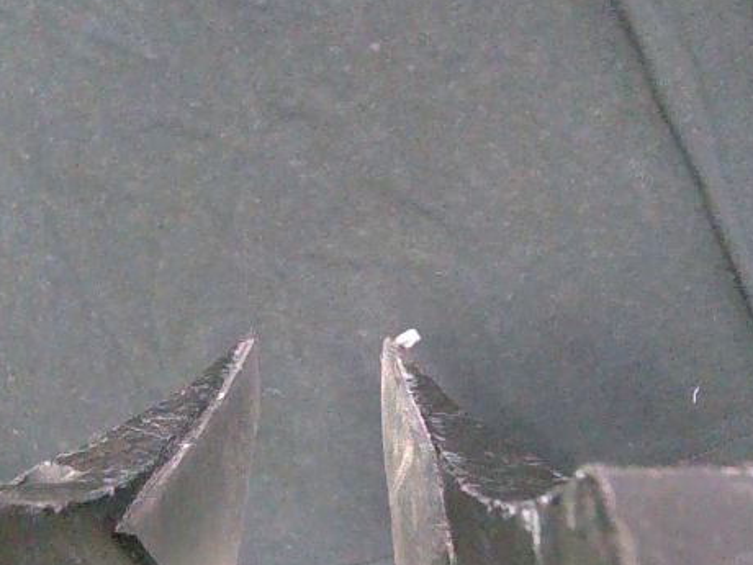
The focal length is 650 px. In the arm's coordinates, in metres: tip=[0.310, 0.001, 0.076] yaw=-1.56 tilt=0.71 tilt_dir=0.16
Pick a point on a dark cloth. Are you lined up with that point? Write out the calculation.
Dark cloth: pixel (125, 130)
Spot straight below the gripper: (351, 299)
Error right in the picture ≈ -0.076 m
Error up in the picture ≈ 0.055 m
Picture right, in the arm's axes = (cos(yaw), sin(yaw)) = (cos(-1.56), sin(-1.56)) = (0.011, -1.000)
Picture up, in the arm's axes = (-sin(yaw), cos(yaw)) = (1.000, 0.011)
Move = error right · picture right + error up · picture up = -0.076 · (0.011, -1.000) + 0.055 · (1.000, 0.011) = (0.054, 0.077) m
New position = tip + move = (0.310, 0.001) + (0.054, 0.077) = (0.364, 0.078) m
Distance to move = √(0.054² + 0.077²) = 0.094 m
Lined up (within 0.02 m)? 0.094 ≥ 0.02, so no
